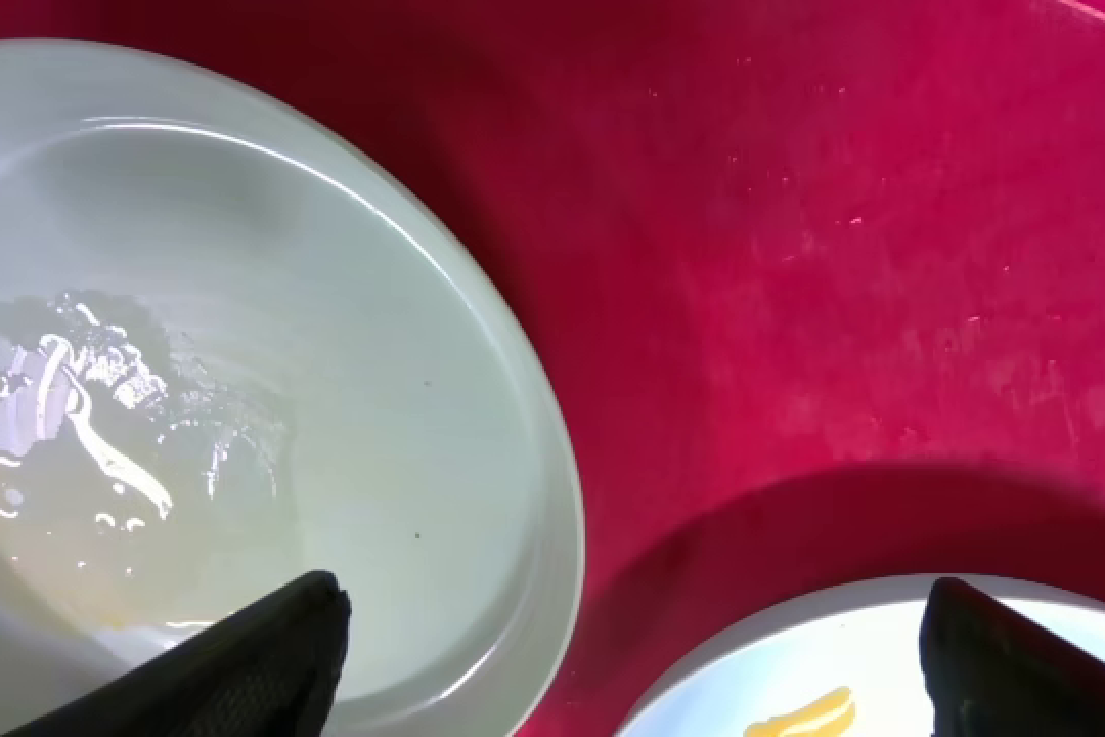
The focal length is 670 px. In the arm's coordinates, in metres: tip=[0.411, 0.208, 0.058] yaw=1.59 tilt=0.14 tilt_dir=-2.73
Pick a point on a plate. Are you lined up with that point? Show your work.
Plate: pixel (271, 410)
Going straight down, the gripper lands at: (646, 436)
Gap right in the picture: about -0.090 m
Gap up in the picture: about 0.005 m
Picture right, in the arm's axes = (cos(yaw), sin(yaw)) = (cos(1.59), sin(1.59)) = (-0.019, 1.000)
Picture up, in the arm's axes = (-sin(yaw), cos(yaw)) = (-1.000, -0.019)
Move = gap right * picture right + gap up * picture up = -0.090 * (-0.019, 1.000) + 0.005 * (-1.000, -0.019) = (-0.003, -0.090) m
New position = tip + move = (0.411, 0.208) + (-0.003, -0.090) = (0.408, 0.118) m
Length of the move = sqrt((-0.003)^2 + (-0.090)^2) = 0.090 m
Lined up (within 0.02 m)? 0.090 >= 0.02, so no
